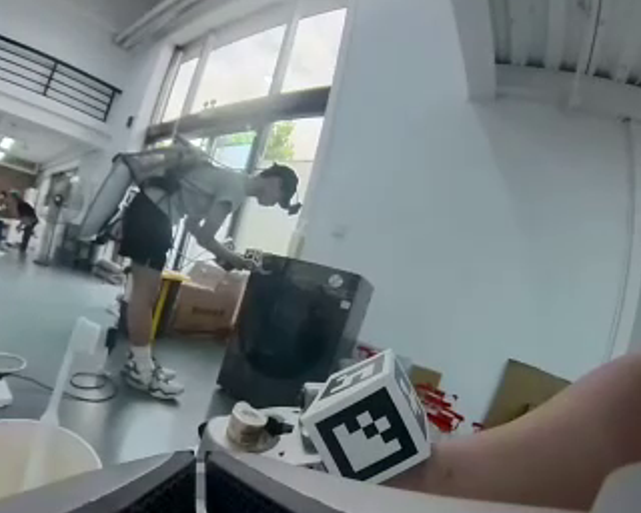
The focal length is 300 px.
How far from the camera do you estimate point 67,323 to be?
1564 mm

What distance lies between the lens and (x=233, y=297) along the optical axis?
2721 millimetres

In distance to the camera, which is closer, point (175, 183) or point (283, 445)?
point (283, 445)

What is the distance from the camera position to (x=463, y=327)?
6.584ft

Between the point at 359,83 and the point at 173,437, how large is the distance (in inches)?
116.59

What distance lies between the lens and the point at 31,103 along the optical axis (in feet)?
11.011

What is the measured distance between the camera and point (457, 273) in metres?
2.105

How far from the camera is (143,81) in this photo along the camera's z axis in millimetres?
4485

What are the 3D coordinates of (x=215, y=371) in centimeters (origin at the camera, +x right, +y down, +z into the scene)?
(-66.5, 77.1, 184.3)

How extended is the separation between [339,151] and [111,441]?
100.93 inches

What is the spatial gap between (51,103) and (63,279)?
3.449 metres

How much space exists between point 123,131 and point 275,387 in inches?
204.77

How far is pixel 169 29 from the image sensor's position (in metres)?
4.446

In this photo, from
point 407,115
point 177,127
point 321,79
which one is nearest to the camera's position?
point 407,115

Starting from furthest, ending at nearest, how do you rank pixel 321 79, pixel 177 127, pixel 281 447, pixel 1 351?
pixel 177 127
pixel 321 79
pixel 1 351
pixel 281 447

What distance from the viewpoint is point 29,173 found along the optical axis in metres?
5.279

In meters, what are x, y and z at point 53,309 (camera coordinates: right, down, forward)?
(-2.051, 0.373, 1.721)

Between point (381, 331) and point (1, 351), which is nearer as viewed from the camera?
point (1, 351)

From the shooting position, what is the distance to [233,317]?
276.7 centimetres

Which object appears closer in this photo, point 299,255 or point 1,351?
point 1,351

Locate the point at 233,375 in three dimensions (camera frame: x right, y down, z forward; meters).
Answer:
(-0.457, 0.670, 1.572)

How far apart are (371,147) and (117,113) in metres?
5.004

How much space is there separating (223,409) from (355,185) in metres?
1.910
